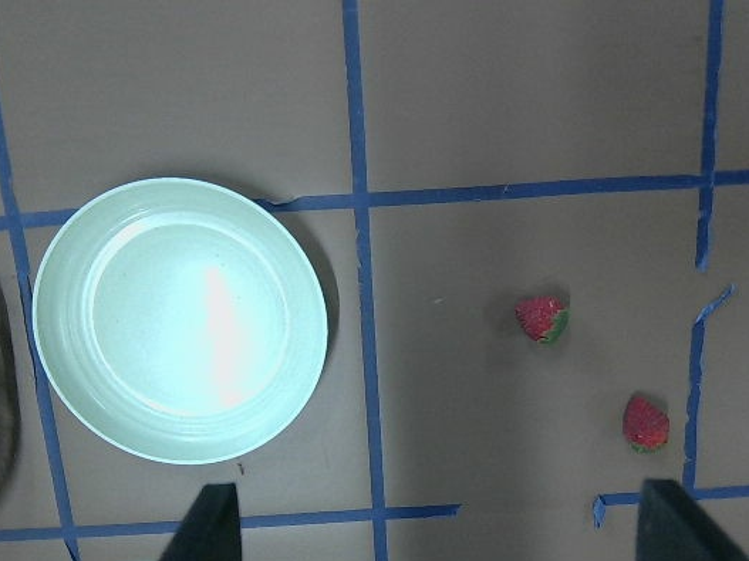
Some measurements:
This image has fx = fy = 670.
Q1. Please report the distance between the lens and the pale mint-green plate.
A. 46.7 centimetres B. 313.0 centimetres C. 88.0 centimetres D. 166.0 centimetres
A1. A.

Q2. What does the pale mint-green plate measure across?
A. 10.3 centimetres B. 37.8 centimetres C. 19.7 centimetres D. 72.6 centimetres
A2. C.

